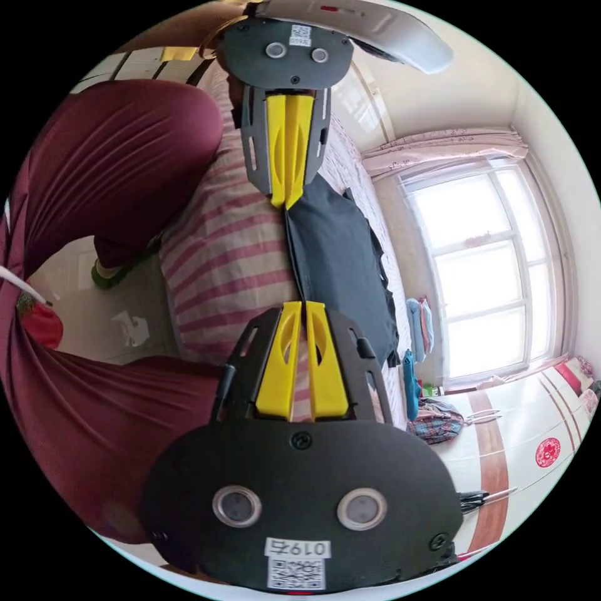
Estimate the camera's range to the bed near [232, 251]. [cm] Leave out the unit. Not visible? Then just say "NOT_FOUND".
=> 21.0
The point at [409, 277] is how far from the camera? [cm] Leave out the unit.
=> 207.7
